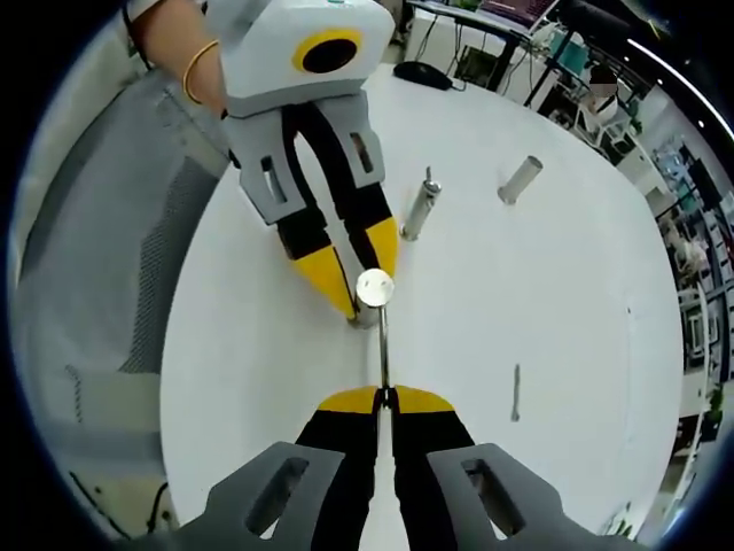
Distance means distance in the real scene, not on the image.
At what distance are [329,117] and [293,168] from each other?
35 mm

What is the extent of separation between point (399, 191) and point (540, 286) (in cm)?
17.4

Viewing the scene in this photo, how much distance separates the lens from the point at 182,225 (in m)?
0.201

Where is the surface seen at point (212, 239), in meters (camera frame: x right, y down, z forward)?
(-0.151, -0.037, 0.182)

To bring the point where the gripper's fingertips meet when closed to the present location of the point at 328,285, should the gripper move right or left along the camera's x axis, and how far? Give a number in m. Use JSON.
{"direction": "left", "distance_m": 0.030}

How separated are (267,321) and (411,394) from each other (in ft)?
0.391

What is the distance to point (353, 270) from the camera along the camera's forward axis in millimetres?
190

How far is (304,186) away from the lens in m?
0.114

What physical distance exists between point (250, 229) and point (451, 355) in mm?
198

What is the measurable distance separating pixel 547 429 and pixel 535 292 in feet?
0.467

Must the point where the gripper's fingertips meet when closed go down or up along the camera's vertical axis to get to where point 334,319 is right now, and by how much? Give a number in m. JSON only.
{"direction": "up", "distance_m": 0.033}

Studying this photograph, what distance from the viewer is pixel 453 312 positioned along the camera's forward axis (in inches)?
7.45

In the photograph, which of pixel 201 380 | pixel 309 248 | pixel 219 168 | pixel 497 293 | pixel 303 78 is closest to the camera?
pixel 303 78

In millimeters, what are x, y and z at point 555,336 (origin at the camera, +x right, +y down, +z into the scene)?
(179, 57, 195)

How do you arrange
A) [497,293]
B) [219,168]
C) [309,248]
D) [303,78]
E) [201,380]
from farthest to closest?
[219,168] → [497,293] → [201,380] → [309,248] → [303,78]

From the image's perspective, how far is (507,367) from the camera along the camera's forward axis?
0.585 ft

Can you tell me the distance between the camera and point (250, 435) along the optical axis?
5.29 inches

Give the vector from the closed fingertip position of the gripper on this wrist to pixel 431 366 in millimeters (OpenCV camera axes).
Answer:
(36, 3, 47)

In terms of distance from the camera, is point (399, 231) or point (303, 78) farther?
point (399, 231)

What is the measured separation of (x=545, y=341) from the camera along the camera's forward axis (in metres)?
0.192

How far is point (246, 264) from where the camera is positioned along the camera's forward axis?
0.179 m

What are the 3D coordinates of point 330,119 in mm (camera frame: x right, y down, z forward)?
(-26, -86, 109)

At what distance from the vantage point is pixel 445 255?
0.206m

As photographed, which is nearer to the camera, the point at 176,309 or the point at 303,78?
the point at 303,78

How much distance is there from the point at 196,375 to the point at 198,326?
0.133 feet

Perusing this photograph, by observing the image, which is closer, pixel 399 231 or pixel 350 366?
pixel 350 366

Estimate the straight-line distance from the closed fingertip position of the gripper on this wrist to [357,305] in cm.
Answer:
5.2
